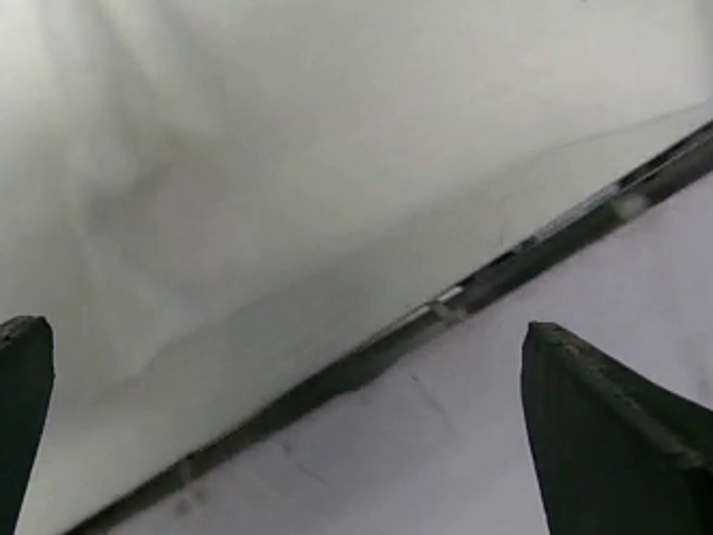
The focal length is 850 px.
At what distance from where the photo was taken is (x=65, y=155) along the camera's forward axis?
0.20m

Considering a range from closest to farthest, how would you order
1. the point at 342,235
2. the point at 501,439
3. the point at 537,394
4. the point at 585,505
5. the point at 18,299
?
the point at 585,505 < the point at 537,394 < the point at 18,299 < the point at 342,235 < the point at 501,439

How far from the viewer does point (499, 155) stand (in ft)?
0.79

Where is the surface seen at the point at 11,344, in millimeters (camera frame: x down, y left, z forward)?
(12, 54, 129)

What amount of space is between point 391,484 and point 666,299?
0.11 m

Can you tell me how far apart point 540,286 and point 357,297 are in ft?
0.19

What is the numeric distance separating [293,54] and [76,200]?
66 mm

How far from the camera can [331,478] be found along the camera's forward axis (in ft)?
0.88

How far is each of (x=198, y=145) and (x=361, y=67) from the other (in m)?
0.05

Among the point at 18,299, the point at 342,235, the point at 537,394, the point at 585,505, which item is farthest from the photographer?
the point at 342,235

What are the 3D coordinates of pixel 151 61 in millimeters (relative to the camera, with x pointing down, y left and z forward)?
(-50, 49, 199)

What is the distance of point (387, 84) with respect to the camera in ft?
0.72

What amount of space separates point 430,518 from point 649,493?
0.672 ft

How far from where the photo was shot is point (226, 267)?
230 mm

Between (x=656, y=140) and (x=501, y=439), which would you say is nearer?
(x=656, y=140)

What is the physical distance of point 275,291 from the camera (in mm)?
238

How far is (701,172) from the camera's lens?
0.26 metres

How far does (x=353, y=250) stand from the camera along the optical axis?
24.0 cm

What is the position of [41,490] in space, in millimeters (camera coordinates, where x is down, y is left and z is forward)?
(65, 92, 243)

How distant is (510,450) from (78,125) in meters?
0.17

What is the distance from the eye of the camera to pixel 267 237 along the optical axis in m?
0.23

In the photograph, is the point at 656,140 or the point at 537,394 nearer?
the point at 537,394

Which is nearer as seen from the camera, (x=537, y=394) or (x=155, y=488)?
(x=537, y=394)
